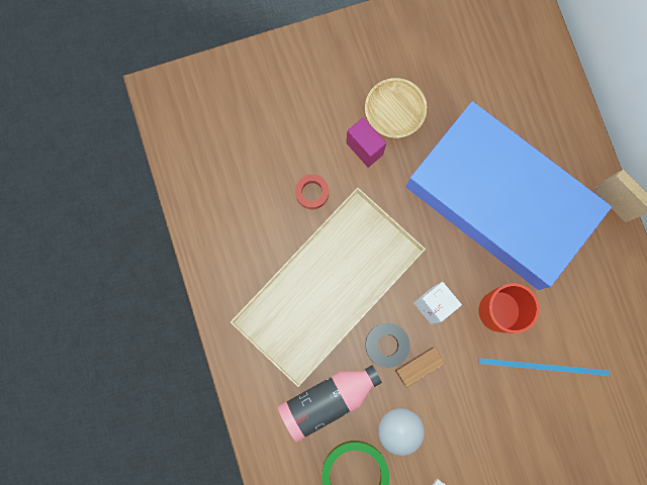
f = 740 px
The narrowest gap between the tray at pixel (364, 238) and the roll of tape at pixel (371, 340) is 2.3 cm.
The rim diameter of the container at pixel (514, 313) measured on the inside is 6.3 cm.
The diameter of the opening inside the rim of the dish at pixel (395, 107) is 8.9 cm.
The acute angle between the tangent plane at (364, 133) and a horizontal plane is 0°.
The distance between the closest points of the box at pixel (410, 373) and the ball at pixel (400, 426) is 3.1 cm.
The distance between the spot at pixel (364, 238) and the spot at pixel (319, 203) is 8.8 cm.
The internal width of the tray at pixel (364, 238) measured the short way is 13.6 cm.
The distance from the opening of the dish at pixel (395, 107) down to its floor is 1.9 cm.
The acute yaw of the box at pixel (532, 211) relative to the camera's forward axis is 48°.
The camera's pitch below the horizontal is 82°.
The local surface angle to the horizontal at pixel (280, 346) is 0°.
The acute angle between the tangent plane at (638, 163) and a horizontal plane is 90°.
